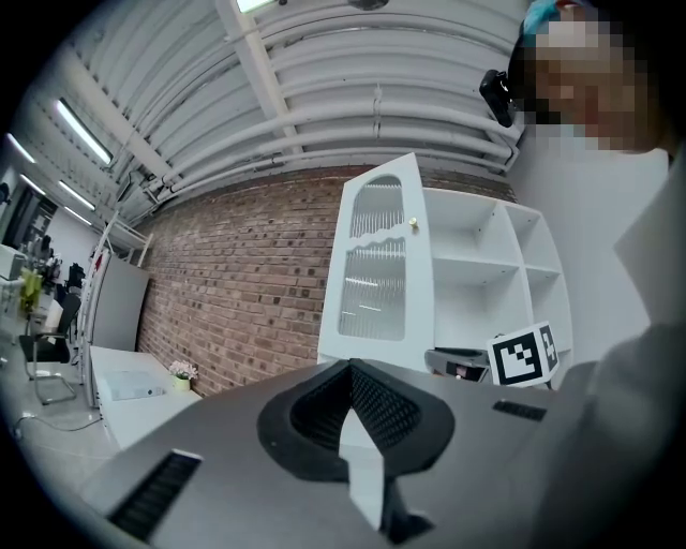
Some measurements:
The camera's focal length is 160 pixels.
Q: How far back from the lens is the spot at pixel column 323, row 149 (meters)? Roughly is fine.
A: 1.07 meters
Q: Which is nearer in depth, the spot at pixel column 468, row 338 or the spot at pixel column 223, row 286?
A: The spot at pixel column 468, row 338
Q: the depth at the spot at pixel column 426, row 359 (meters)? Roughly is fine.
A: 0.25 meters
